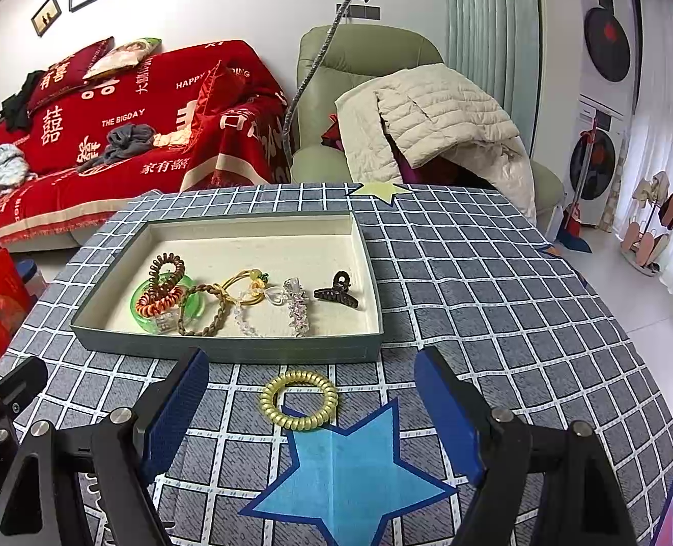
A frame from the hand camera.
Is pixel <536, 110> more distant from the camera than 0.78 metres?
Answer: Yes
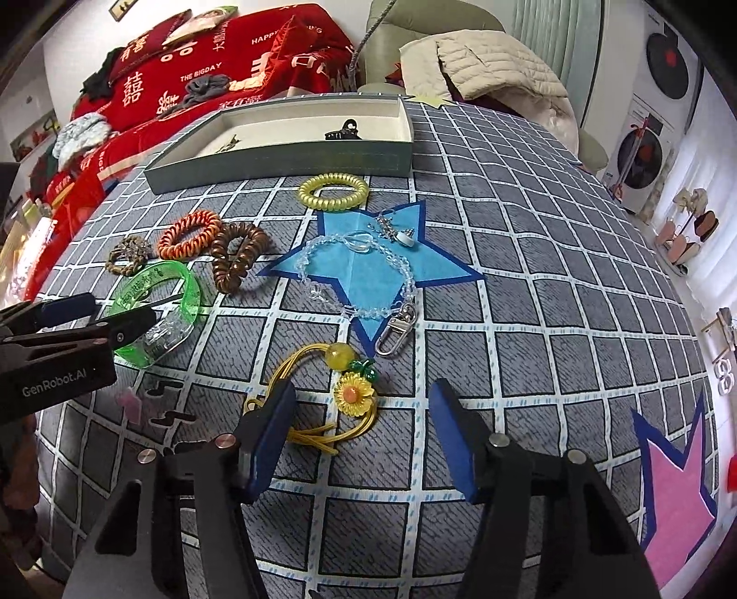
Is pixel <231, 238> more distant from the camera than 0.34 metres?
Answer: No
